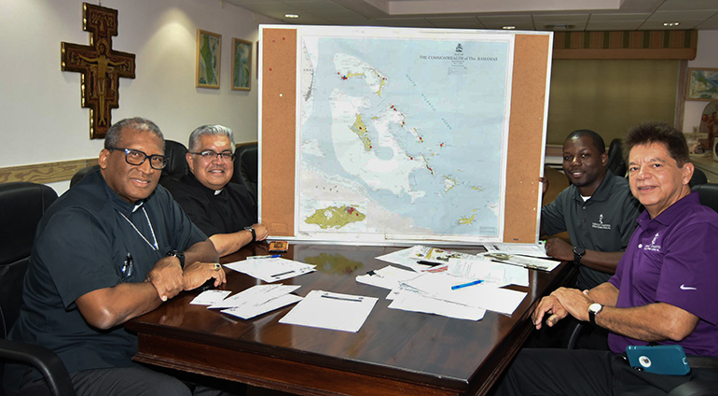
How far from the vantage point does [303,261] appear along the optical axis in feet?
7.05

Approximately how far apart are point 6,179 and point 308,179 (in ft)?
8.40

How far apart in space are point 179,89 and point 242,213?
3.42 metres

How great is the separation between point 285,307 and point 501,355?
637 millimetres

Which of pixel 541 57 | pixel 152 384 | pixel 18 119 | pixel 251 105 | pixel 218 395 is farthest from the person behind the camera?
pixel 251 105

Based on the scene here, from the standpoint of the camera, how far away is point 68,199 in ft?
5.48

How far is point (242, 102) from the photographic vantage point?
23.4ft

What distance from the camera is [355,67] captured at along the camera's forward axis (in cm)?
242

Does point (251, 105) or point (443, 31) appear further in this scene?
point (251, 105)

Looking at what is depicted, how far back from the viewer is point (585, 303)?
1814 millimetres

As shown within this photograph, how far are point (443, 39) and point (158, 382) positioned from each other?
69.7 inches

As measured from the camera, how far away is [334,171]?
244cm

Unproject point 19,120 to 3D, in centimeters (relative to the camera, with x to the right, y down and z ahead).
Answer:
(-241, -55, 385)

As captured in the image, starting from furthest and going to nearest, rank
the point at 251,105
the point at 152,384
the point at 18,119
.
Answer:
the point at 251,105 → the point at 18,119 → the point at 152,384

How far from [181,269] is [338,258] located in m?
0.68

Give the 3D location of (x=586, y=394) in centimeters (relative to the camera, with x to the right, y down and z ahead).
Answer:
(77, 66, 183)

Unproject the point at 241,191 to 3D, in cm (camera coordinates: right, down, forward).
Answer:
(-60, -3, 281)

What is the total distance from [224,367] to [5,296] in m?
0.86

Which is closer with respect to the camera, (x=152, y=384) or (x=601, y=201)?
(x=152, y=384)

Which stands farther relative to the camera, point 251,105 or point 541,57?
point 251,105

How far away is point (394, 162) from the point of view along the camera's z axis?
2445mm

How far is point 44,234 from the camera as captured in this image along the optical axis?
1.57 metres

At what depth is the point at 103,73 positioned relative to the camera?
4535mm
